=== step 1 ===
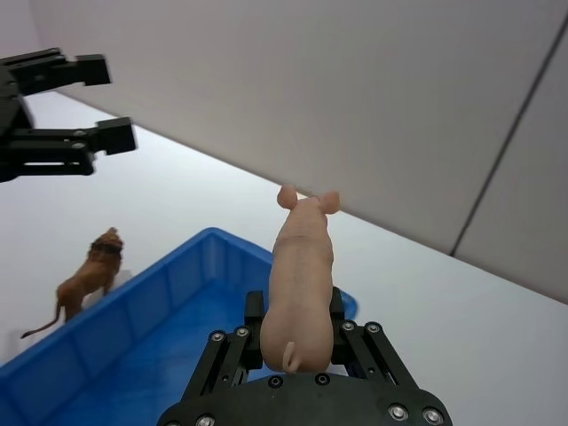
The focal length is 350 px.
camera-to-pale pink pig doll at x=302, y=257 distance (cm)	15.8
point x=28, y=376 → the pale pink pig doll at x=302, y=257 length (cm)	22.7
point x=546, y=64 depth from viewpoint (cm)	34.9
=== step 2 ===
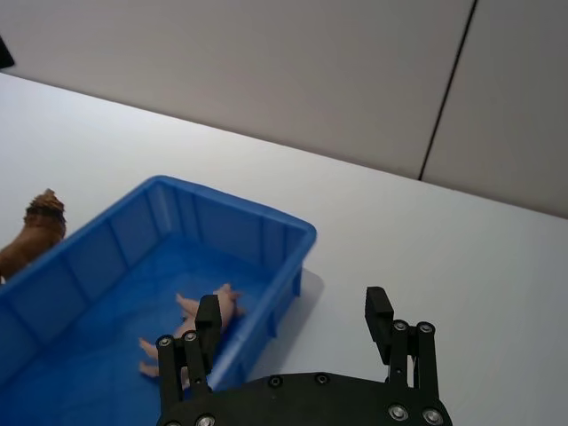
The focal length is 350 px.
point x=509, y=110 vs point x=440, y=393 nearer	point x=440, y=393
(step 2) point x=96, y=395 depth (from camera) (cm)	25.2
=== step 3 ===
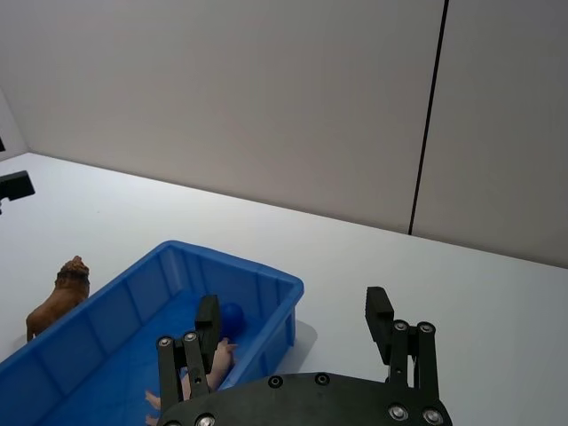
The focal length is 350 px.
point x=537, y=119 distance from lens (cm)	38.1
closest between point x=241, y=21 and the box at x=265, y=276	box at x=265, y=276
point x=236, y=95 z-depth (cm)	54.8
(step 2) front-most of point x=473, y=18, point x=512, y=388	point x=512, y=388
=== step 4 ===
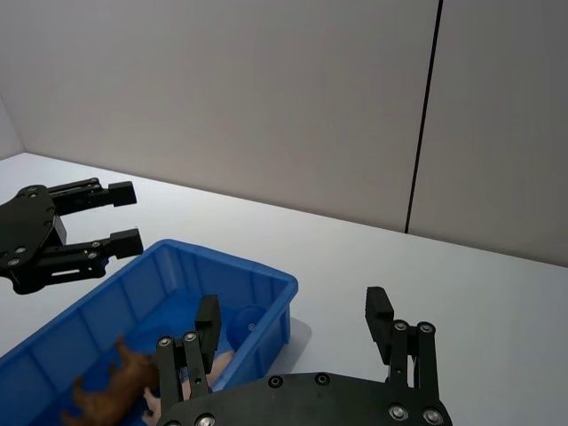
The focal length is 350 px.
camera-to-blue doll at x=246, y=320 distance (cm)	34.4
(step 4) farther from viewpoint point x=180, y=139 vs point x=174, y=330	point x=180, y=139
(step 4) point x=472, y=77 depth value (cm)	39.0
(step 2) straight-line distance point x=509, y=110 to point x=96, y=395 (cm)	48.0
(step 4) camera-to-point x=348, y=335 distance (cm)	36.1
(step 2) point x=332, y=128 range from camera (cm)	50.0
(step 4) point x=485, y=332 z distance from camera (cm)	35.6
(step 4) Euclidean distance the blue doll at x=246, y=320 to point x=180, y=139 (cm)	41.7
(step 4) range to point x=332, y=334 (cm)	36.3
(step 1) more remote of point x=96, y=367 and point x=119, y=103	point x=119, y=103
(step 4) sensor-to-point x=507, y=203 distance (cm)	43.7
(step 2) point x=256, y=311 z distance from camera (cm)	23.2
